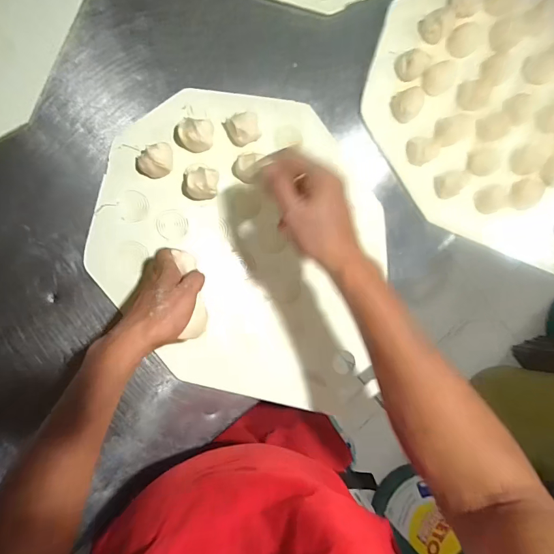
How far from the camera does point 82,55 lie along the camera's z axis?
1.624ft

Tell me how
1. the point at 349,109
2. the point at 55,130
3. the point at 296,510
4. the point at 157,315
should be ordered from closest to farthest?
the point at 296,510 < the point at 157,315 < the point at 55,130 < the point at 349,109

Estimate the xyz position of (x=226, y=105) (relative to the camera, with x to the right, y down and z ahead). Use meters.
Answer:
(-0.075, -0.248, 0.543)

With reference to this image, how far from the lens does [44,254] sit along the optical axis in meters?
0.485

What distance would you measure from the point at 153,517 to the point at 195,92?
52.9cm

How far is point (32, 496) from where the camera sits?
26.8cm

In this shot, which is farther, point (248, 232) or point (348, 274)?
point (248, 232)

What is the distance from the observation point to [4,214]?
0.479 metres

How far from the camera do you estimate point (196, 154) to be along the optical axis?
21.01 inches

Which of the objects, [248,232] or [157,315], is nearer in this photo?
[157,315]

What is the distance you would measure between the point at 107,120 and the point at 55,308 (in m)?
0.268

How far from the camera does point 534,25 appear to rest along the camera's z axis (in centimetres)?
66.5

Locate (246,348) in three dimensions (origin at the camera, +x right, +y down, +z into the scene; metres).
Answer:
(-0.047, 0.107, 0.554)

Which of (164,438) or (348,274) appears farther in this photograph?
(164,438)

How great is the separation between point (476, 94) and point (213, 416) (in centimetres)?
64.8

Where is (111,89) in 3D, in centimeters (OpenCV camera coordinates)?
(-22.8, -25.7, 50.5)

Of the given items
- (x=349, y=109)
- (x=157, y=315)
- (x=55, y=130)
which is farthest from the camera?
(x=349, y=109)

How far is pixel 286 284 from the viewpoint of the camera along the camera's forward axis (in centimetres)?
55.8

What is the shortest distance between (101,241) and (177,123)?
198 millimetres

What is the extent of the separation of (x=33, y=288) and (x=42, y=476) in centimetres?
28.5

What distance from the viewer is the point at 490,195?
2.061ft

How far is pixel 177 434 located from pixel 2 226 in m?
0.374

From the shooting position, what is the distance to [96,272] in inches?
19.32
